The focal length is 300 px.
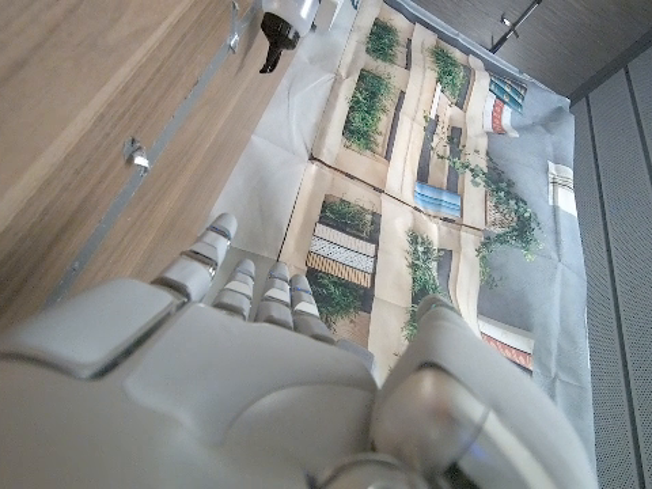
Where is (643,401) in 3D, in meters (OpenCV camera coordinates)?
(1.127, 0.515, 1.035)

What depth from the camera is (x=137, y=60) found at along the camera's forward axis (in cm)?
18.7

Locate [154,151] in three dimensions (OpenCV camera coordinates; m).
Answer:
(-0.140, -0.070, 0.252)

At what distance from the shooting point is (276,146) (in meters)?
0.630

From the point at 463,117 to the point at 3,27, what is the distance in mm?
931

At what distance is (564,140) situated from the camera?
0.908m

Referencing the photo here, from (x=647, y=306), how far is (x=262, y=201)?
1.523m

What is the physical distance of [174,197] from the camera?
340mm

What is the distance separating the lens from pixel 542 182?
0.802 meters

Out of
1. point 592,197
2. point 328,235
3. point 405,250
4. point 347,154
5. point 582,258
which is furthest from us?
point 592,197

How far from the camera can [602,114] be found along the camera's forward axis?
1.762 metres

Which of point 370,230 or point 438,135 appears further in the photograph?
point 438,135

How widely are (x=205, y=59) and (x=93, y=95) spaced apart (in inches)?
5.47

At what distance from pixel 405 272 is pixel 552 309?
37.9 centimetres

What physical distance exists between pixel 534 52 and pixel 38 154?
2.433 m

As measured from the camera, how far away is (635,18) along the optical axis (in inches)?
64.75

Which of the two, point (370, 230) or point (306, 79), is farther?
point (306, 79)

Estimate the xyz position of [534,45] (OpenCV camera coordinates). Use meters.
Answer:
(1.244, -1.093, 1.814)

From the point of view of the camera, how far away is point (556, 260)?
0.710m

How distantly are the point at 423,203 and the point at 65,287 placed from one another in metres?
0.663

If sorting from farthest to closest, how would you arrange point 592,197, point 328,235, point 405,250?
point 592,197 > point 405,250 > point 328,235

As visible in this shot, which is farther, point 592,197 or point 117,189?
point 592,197

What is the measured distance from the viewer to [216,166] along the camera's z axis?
18.05 inches
